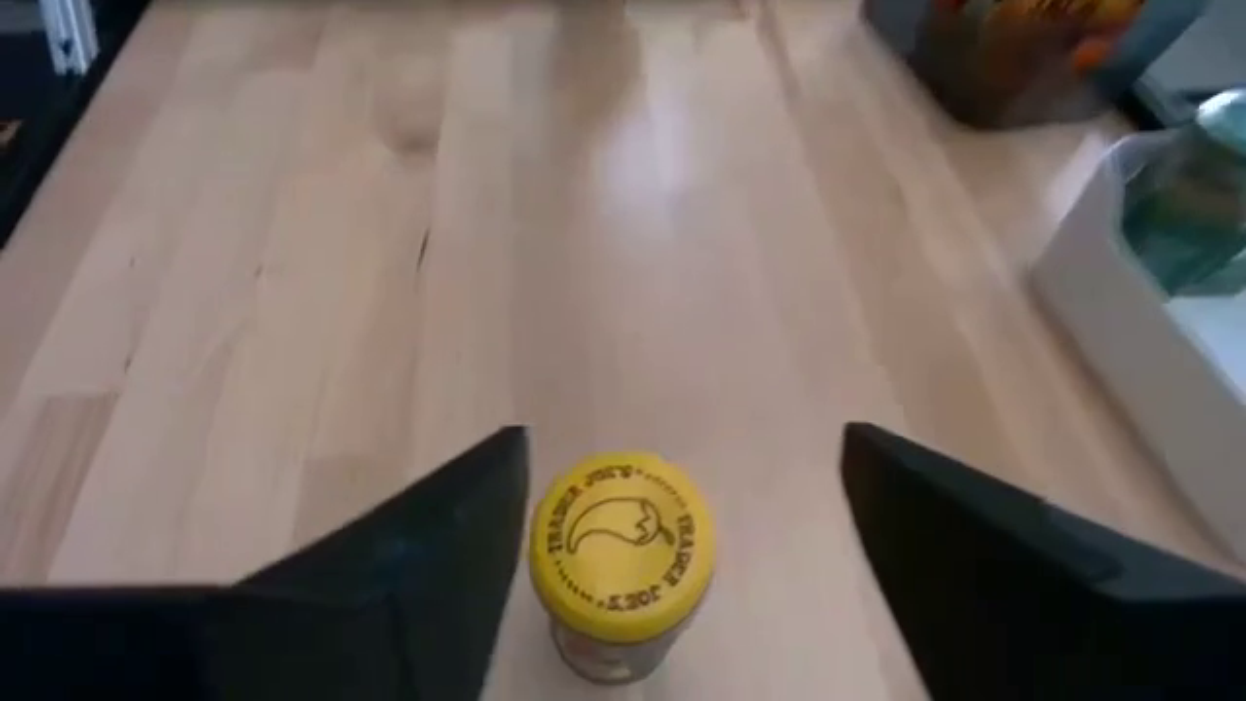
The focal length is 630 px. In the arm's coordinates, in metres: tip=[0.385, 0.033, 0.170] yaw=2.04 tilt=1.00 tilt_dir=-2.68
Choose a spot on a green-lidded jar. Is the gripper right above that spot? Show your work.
Green-lidded jar: at (1188, 187)
Where the gripper would land: (660, 567)
Error right in the picture ≈ 0.241 m
Error up in the picture ≈ 0.172 m
Picture right, in the arm's axes = (cos(yaw), sin(yaw)) = (cos(2.04), sin(2.04)) = (-0.452, 0.892)
Picture up, in the arm's axes = (-sin(yaw), cos(yaw)) = (-0.892, -0.452)
Move = error right × picture right + error up × picture up = 0.241 × (-0.452, 0.892) + 0.172 × (-0.892, -0.452) = (-0.262, 0.137) m
Goal = tip + move = (0.385, 0.033) + (-0.262, 0.137) = (0.123, 0.170) m
Length of the move = √((-0.262)² + 0.137²) = 0.296 m
Lined up (within 0.02 m)? 0.296 ≥ 0.02, so no
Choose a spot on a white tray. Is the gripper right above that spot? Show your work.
White tray: at (1161, 347)
Where the gripper would land: (660, 567)
Error right in the picture ≈ 0.232 m
Error up in the picture ≈ 0.117 m
Picture right, in the arm's axes = (cos(yaw), sin(yaw)) = (cos(2.04), sin(2.04)) = (-0.452, 0.892)
Picture up, in the arm's axes = (-sin(yaw), cos(yaw)) = (-0.892, -0.452)
Move = error right × picture right + error up × picture up = 0.232 × (-0.452, 0.892) + 0.117 × (-0.892, -0.452) = (-0.209, 0.154) m
Goal = tip + move = (0.385, 0.033) + (-0.209, 0.154) = (0.176, 0.187) m
Length of the move = √((-0.209)² + 0.154²) = 0.260 m
Lined up (within 0.02 m)? 0.260 ≥ 0.02, so no
